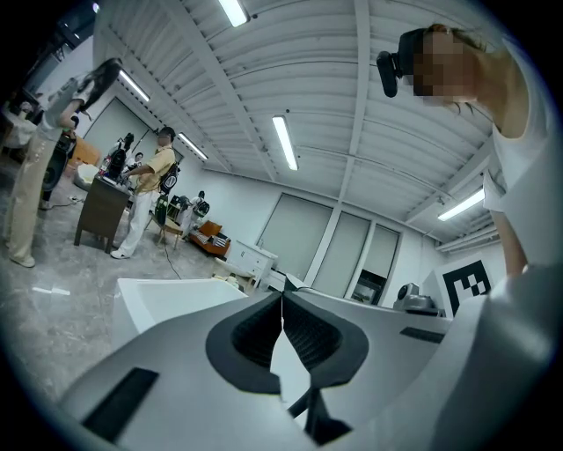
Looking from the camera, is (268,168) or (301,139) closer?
(301,139)

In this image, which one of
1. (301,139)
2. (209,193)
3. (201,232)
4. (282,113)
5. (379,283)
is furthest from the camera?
(209,193)

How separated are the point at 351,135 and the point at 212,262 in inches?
145.58

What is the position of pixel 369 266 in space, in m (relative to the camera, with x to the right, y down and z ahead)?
(2.114, 0.927, 2.766)

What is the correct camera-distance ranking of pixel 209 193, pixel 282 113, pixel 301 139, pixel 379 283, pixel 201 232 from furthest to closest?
pixel 209 193
pixel 201 232
pixel 379 283
pixel 301 139
pixel 282 113

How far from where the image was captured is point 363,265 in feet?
9.195

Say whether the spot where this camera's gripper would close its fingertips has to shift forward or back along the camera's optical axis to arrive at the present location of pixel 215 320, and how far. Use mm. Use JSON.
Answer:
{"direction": "back", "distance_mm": 28}

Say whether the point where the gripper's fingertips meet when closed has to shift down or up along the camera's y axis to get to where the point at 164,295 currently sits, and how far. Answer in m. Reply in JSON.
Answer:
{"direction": "down", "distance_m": 0.284}

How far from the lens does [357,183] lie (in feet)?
8.371

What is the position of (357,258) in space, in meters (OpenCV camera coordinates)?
(1.827, 0.732, 2.851)

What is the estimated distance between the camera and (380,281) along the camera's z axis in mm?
2622

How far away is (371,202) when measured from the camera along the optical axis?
112.15 inches

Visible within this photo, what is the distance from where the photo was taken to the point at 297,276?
3.159 metres

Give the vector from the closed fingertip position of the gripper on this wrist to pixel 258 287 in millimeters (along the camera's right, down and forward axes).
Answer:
(-500, 1284, 2686)

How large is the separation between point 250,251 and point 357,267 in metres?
2.481

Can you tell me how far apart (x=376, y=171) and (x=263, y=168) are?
2960 millimetres

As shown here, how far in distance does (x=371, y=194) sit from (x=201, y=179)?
5.974 m

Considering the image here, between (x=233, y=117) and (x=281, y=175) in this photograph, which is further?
(x=281, y=175)

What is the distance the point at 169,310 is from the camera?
0.499m

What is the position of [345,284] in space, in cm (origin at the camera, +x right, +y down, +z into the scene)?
(150.9, 133.4, 277.5)

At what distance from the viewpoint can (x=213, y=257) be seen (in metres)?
3.262

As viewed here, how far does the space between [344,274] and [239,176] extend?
4.443 metres

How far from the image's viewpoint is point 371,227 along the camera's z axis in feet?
9.414

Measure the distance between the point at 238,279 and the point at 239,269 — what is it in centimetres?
30.9

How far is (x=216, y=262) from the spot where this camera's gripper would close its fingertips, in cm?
113.9

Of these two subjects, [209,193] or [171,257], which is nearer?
[171,257]

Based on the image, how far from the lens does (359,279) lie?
2.782 meters
